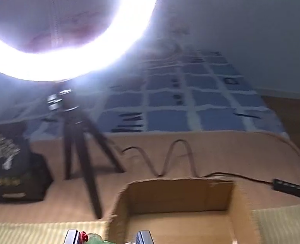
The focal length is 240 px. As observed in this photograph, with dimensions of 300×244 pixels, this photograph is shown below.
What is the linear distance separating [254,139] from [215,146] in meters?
0.105

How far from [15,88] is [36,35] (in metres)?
0.850

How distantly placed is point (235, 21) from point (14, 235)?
1.592m

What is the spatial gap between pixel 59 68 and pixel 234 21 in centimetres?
143.0

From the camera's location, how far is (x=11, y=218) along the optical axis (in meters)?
0.344

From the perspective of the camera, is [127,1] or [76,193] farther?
[76,193]

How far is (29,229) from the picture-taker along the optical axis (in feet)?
1.044

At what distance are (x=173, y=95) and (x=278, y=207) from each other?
53.5cm

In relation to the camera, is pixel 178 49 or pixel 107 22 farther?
pixel 178 49

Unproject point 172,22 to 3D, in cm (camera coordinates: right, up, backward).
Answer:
(11.4, 44.6, -99.9)

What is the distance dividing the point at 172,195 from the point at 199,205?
4.5cm

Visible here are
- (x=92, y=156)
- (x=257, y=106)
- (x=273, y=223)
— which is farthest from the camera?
(x=257, y=106)

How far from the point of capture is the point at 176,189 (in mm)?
325

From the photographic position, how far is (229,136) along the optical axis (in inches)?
21.15

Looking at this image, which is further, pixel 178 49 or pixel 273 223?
pixel 178 49

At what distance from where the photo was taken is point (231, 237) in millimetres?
291

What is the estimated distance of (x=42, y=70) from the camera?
11.30 inches

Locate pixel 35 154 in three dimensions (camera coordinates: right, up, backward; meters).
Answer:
(-0.198, -0.051, -0.380)

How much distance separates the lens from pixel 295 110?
1430 millimetres

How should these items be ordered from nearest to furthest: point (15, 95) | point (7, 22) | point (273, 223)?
point (7, 22) < point (273, 223) < point (15, 95)

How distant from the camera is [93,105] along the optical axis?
30.26 inches

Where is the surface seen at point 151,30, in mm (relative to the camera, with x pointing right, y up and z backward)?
(21, 409, -1009)

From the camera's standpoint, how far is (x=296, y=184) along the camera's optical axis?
1.276 ft
